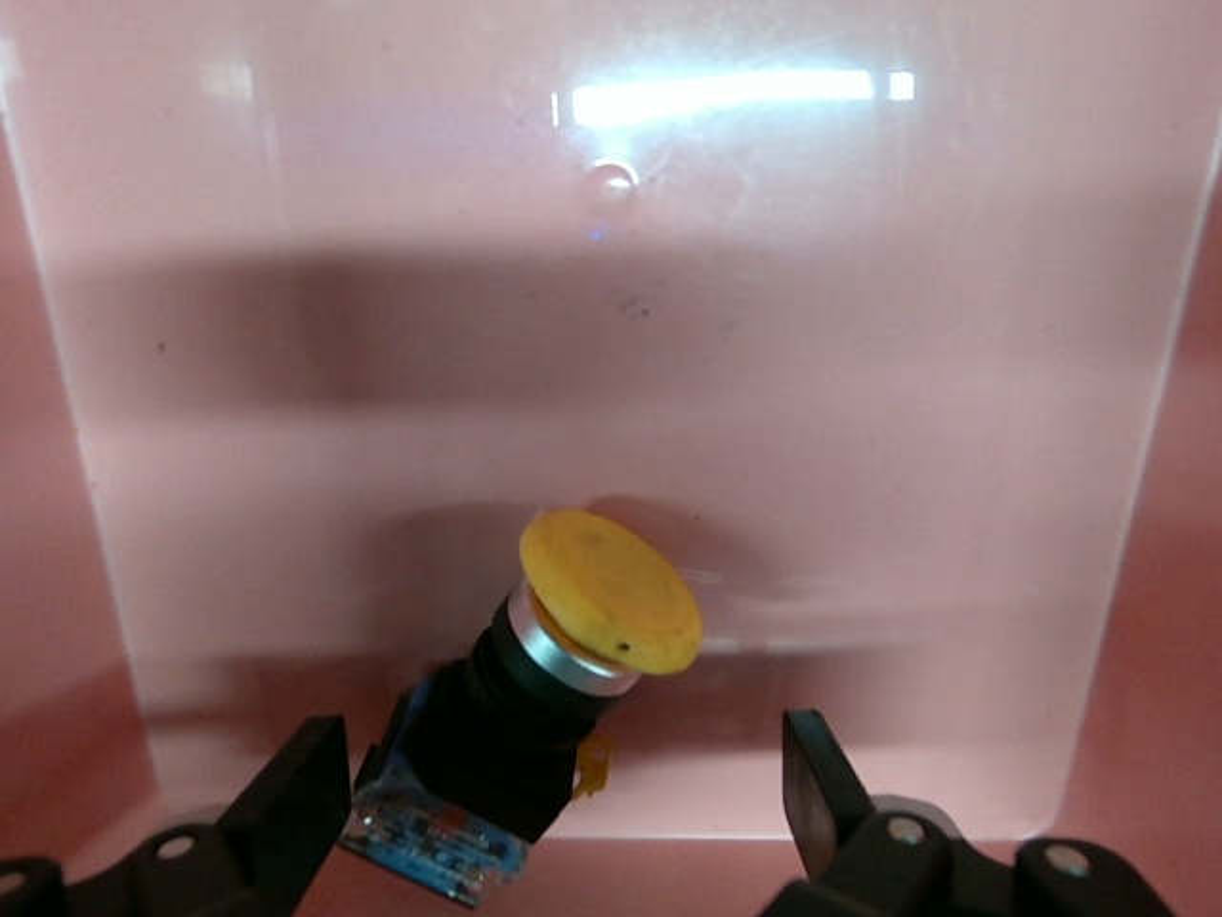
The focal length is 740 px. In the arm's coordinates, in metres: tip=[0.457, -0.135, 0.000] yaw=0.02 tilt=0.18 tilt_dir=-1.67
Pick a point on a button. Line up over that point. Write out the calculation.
Button: at (545, 698)
Where the gripper would land: (566, 730)
Gap right in the image ≈ -0.002 m
Gap up in the image ≈ 0.024 m
Image right, in the arm's axes = (cos(yaw), sin(yaw)) = (cos(0.02), sin(0.02)) = (1.000, 0.020)
Image up, in the arm's axes = (-sin(yaw), cos(yaw)) = (-0.020, 1.000)
Move = gap right × image right + gap up × image up = -0.002 × (1.000, 0.020) + 0.024 × (-0.020, 1.000) = (-0.002, 0.024) m
Target = tip + move = (0.457, -0.135) + (-0.002, 0.024) = (0.455, -0.111) m
Length of the move = √((-0.002)² + 0.024²) = 0.024 m
Lined up to begin with (within 0.02 m)? 0.024 ≥ 0.02, so no
